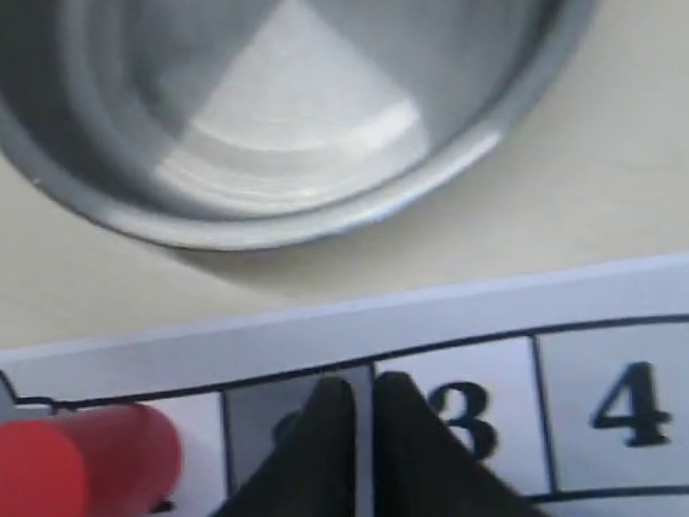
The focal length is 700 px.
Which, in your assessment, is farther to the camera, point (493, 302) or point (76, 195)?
point (493, 302)

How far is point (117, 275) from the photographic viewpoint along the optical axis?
0.727ft

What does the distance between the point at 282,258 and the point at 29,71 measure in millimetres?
92

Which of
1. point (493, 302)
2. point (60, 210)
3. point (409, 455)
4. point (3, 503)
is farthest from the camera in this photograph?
point (60, 210)

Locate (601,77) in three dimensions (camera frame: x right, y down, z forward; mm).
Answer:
(75, -53, 208)

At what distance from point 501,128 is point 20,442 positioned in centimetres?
13.1

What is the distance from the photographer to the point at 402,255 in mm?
209

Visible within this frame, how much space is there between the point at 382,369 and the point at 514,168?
2.78 inches

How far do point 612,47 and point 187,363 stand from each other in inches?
6.22

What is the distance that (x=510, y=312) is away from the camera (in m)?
0.201

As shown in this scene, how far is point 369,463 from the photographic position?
202 mm

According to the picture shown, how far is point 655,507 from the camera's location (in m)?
0.189

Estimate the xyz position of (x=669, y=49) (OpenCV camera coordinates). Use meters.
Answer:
(0.094, -0.061, 0.207)

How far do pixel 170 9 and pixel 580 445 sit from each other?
0.601 ft

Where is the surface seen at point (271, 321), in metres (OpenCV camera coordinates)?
(-0.022, 0.019, 0.212)

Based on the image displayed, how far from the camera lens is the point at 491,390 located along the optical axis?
19.9 centimetres

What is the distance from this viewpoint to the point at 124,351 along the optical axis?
21.7 centimetres

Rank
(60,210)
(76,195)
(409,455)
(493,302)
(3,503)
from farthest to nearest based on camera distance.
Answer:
(60,210) → (493,302) → (76,195) → (3,503) → (409,455)

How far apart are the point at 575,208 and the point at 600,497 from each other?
80 millimetres

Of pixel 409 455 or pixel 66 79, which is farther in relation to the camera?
pixel 66 79

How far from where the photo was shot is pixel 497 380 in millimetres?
199

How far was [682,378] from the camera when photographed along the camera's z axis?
0.630ft
